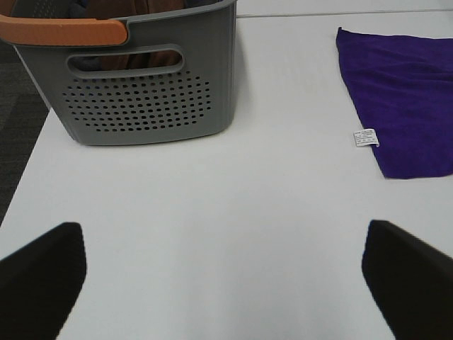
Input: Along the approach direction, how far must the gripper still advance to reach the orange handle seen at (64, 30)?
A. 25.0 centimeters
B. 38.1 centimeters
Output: A
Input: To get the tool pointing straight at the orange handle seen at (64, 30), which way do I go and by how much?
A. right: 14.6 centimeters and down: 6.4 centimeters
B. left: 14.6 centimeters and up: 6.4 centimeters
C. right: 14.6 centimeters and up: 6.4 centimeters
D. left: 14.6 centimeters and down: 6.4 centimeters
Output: B
